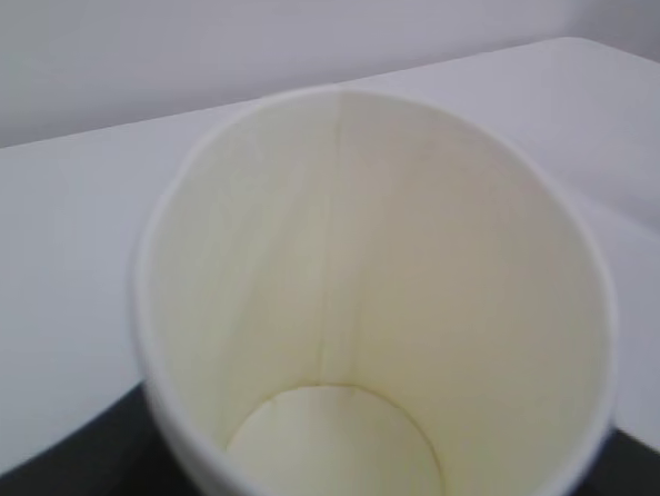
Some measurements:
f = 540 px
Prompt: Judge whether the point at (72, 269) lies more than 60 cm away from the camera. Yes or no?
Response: no

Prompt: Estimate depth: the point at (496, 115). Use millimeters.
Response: 448 mm

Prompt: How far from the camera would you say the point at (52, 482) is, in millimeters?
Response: 66 mm

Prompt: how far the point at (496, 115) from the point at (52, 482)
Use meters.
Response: 0.440 m

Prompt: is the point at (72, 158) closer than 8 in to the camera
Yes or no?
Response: no

